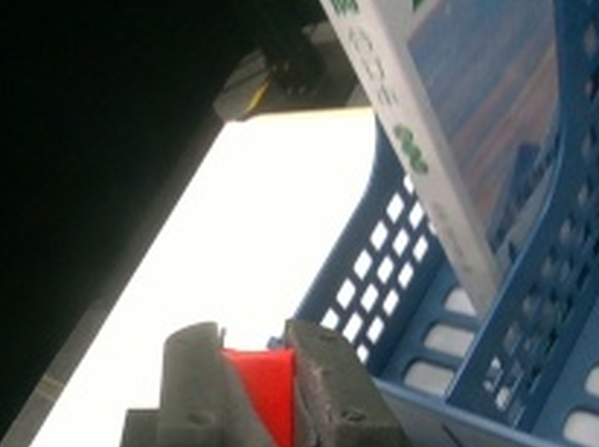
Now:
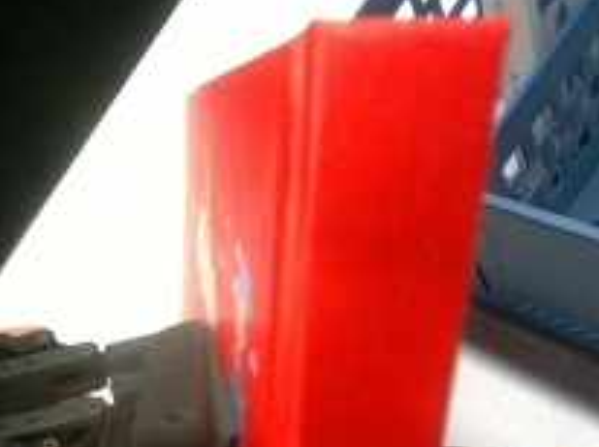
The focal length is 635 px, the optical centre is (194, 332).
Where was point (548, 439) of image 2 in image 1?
out of view
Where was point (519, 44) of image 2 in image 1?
[480, 274]
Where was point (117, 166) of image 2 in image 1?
[129, 351]
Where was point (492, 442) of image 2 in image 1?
out of view
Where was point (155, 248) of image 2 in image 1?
hidden
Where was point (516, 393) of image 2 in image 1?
out of view
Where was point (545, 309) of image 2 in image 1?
out of view
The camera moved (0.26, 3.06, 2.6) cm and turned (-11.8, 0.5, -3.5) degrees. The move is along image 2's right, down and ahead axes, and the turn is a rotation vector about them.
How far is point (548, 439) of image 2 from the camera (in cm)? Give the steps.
Same point in image 1: out of view, so can't triangulate
Depth ≈ 23.9 cm
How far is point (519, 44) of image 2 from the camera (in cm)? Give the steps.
Same point in image 1: (480, 274)
Lens distortion: small
Without the rotation = (480, 274) rotated by (11.8, -0.5, 3.5) degrees = (491, 157)
Parallax in y = 157 - 44 = 113 px
Pixels from centre = 157 - 332 = -175 px
Depth = (focal length * move down - pixels from centre * move ahead) / parallax = (635 * 3.06 - (-175) * 2.6) / 113 = (1943.1 - (-455)) / 113 = 2398.1 / 113 = 21.2 cm
